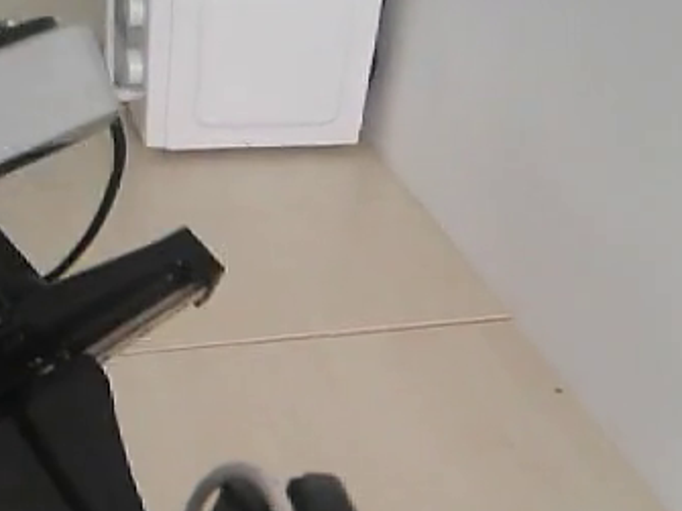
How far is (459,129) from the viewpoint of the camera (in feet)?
3.733

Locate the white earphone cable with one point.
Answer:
(204,495)

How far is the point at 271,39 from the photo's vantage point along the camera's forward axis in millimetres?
1216

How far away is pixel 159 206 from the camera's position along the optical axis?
45.54 inches

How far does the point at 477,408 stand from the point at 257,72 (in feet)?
1.714

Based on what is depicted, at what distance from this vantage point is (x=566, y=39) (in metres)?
0.933

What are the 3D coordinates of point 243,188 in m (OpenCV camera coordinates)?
(-0.119, -0.082, 1.221)

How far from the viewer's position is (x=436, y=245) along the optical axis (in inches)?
46.05

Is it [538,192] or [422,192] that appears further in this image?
[422,192]

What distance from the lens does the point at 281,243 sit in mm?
1129

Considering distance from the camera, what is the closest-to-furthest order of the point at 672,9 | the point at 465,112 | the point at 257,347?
1. the point at 672,9
2. the point at 257,347
3. the point at 465,112

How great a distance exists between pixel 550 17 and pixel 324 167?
41.7 cm

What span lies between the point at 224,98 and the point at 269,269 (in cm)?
27.2

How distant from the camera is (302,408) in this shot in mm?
904

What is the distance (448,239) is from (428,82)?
0.612ft

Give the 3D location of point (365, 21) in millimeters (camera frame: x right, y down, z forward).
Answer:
(29, -289, 1248)

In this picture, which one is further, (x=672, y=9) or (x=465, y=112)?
(x=465, y=112)

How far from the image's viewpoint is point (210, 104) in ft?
4.062
